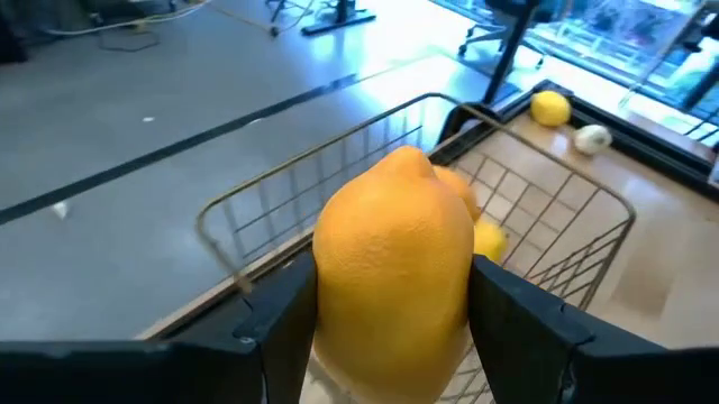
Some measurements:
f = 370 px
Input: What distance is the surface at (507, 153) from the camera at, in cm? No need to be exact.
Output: 54 centimetres.
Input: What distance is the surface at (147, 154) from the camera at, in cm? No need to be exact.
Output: 160 centimetres.
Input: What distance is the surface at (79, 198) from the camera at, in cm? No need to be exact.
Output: 140 centimetres.
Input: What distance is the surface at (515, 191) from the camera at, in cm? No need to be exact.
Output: 48 centimetres.
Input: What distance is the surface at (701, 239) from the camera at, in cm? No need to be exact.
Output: 47 centimetres.
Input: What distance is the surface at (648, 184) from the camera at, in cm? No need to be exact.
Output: 53 centimetres.
